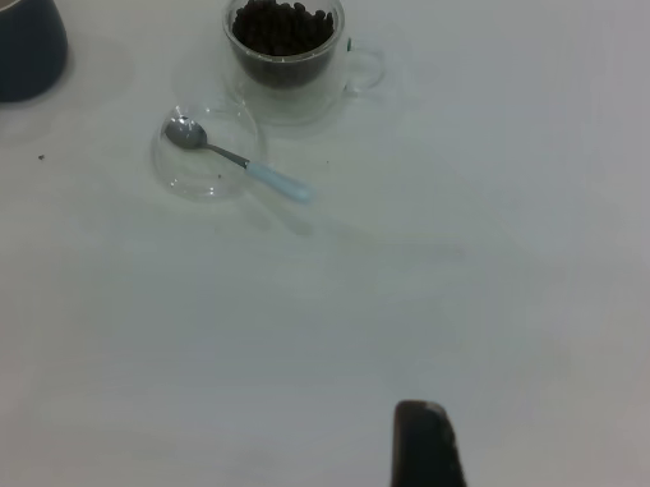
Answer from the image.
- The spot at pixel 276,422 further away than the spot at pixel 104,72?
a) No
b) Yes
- a
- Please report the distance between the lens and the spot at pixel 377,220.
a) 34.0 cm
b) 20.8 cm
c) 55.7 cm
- c
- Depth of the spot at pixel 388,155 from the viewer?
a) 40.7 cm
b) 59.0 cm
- b
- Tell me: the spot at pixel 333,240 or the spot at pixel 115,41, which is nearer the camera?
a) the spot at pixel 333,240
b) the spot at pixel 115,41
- a
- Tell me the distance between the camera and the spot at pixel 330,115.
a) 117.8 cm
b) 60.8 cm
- b
